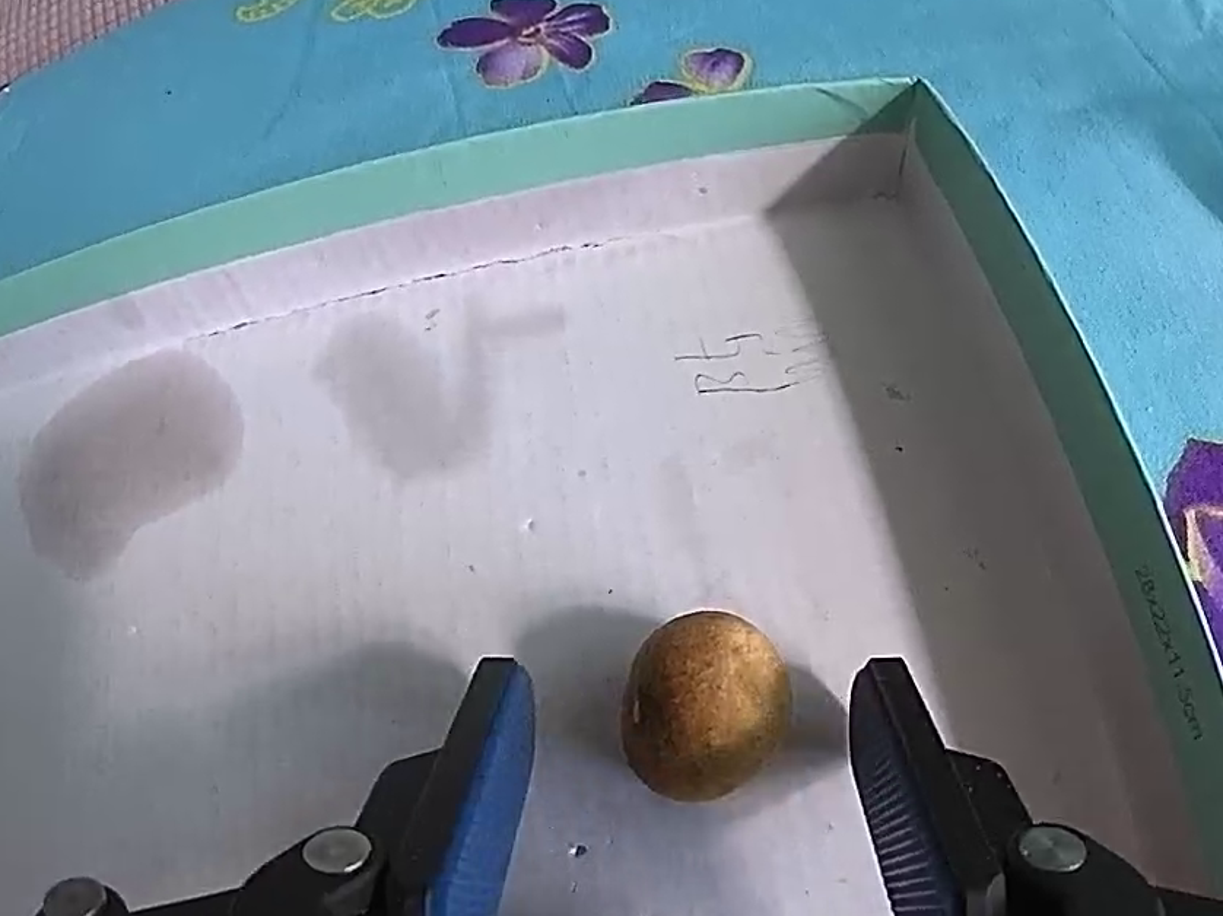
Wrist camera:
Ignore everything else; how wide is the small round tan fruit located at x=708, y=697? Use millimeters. roughly 27 millimeters
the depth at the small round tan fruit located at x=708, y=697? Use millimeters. roughly 115 millimeters
